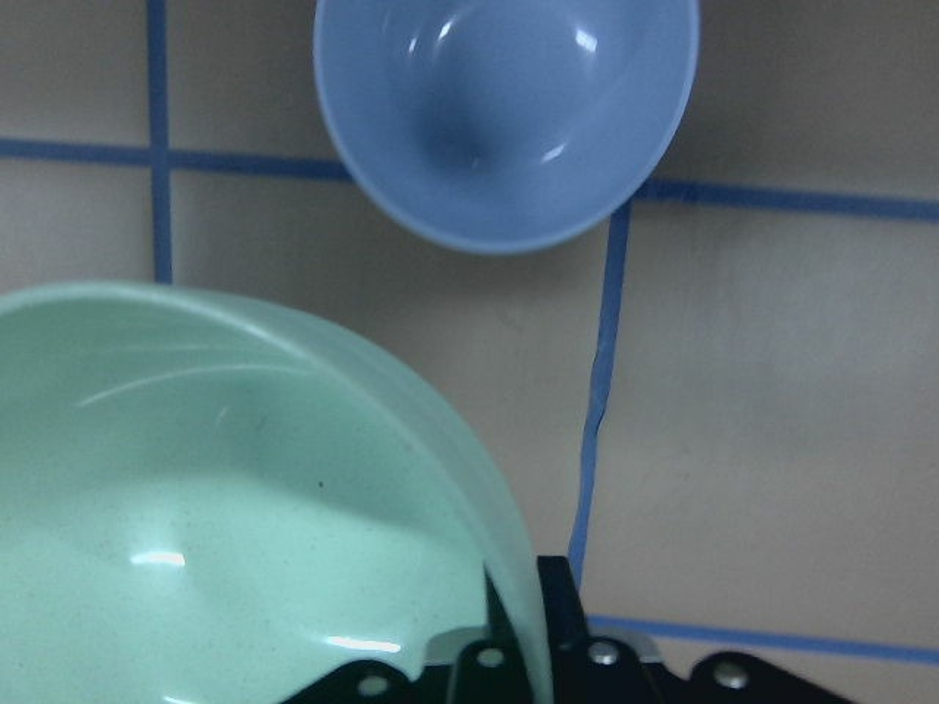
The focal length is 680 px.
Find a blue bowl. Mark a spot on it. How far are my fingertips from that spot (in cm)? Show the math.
Where the fingertips would meet: pixel (526, 598), depth: about 16.0 cm
Blue bowl: pixel (501, 123), depth: about 32.7 cm
Forward = object depth - fingertip depth = 32.7 - 16.0 = 16.7 cm
Right of the fingertips: about 0.1 cm
Down from the fingertips: about -16.9 cm
Distance = sqrt(forward^2 + right^2 + down^2) = sqrt(16.7^2 + 0.1^2 + (-16.9)^2) = 23.8 cm
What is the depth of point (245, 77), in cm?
34.1
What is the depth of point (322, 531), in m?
0.18
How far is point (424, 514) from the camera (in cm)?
17.7
